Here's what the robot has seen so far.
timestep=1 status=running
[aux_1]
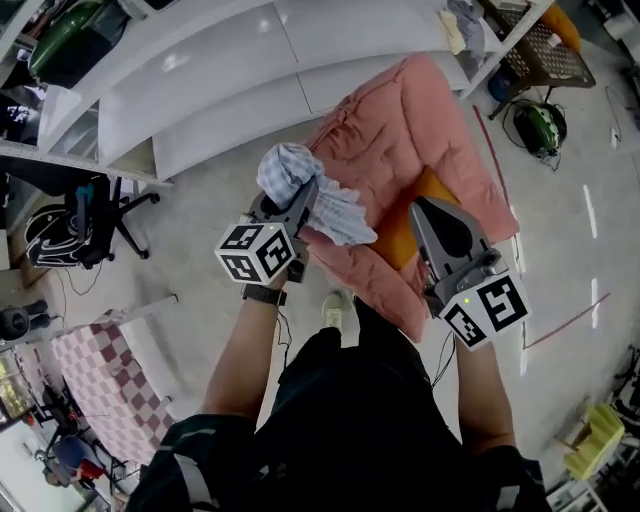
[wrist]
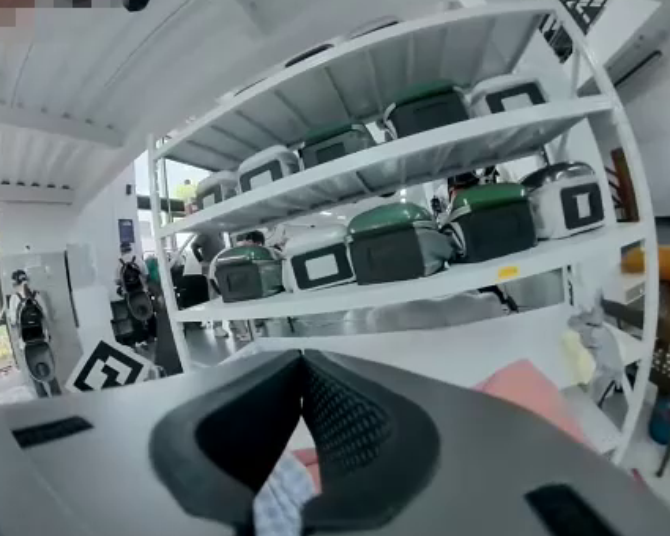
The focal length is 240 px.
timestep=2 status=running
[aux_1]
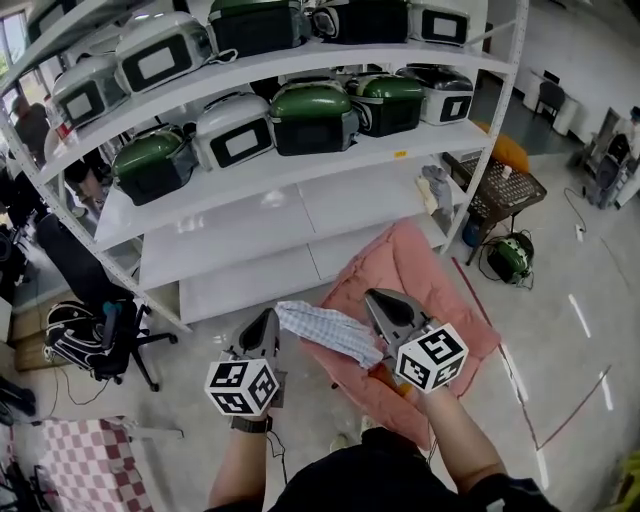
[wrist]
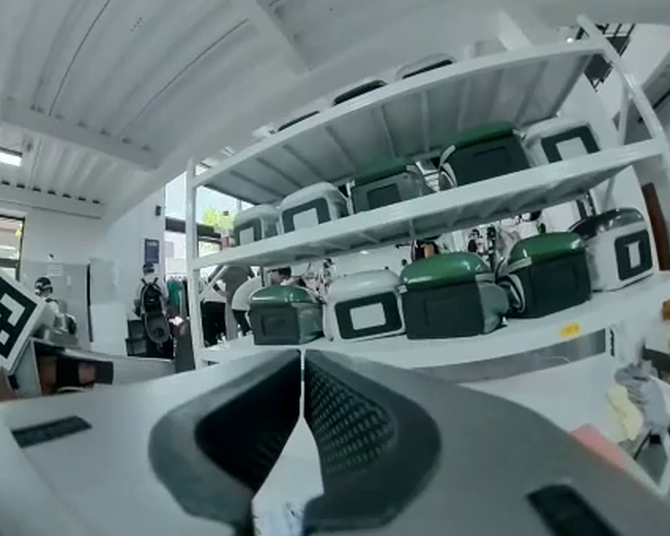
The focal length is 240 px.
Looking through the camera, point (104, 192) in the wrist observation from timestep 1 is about 9.4 feet away.
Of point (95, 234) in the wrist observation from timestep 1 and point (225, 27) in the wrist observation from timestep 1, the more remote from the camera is point (95, 234) in the wrist observation from timestep 1.
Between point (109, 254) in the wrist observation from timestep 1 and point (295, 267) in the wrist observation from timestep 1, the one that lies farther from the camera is point (109, 254) in the wrist observation from timestep 1.
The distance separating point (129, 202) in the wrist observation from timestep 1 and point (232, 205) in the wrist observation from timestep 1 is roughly 14.2 feet.
